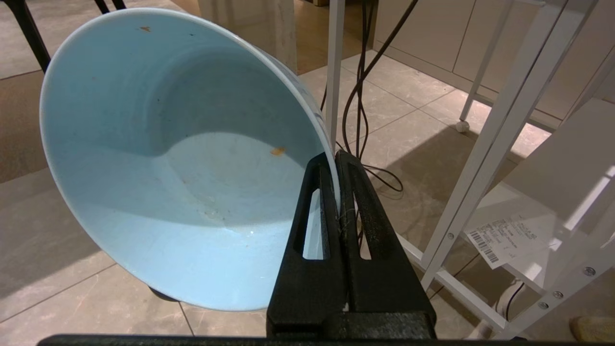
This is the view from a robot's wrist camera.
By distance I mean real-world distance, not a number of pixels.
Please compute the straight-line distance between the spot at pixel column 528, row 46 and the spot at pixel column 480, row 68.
0.961 m

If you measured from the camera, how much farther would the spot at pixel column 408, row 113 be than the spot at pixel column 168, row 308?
0.616 m

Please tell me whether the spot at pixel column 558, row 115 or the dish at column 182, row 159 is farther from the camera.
the spot at pixel column 558, row 115

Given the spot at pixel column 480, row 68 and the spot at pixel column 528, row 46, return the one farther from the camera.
the spot at pixel column 480, row 68

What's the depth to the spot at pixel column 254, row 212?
0.186 m

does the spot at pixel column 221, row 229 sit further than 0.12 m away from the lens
yes

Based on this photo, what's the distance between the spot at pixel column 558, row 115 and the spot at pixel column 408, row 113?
0.601 m

